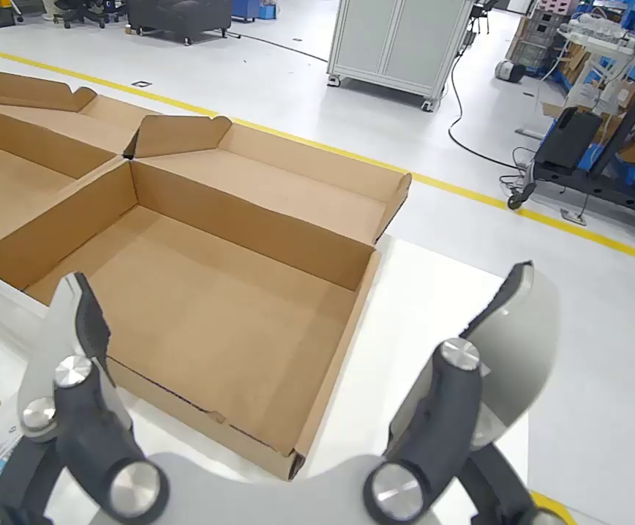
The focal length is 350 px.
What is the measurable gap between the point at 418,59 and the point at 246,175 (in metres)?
2.88

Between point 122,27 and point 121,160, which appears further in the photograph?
point 122,27

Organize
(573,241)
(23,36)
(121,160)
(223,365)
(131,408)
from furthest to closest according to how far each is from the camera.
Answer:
(23,36) → (573,241) → (121,160) → (223,365) → (131,408)

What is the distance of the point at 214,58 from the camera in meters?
3.17

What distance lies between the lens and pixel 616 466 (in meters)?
1.03

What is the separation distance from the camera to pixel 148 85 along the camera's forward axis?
7.890ft

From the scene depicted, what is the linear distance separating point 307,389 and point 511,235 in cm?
177.7

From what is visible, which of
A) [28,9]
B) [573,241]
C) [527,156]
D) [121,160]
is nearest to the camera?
[121,160]

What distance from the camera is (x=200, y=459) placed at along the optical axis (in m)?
0.26

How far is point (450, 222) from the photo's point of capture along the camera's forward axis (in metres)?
1.79

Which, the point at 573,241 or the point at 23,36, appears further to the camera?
the point at 23,36

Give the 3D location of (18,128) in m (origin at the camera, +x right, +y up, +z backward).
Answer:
(-0.444, 0.198, -0.455)

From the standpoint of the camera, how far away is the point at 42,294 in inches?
12.95

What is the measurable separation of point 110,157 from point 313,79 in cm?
311.2

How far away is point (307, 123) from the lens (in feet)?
7.60

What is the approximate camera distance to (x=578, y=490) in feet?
3.15

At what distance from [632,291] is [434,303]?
5.887ft

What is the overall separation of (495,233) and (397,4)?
200.8cm

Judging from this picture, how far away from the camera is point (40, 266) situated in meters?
0.34

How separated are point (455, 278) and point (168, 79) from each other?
2.89m

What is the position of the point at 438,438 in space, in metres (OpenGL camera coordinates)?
(0.024, -0.035, -0.072)

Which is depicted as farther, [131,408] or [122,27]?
[122,27]

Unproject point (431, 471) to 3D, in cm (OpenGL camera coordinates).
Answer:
(2.1, -3.9, -6.7)
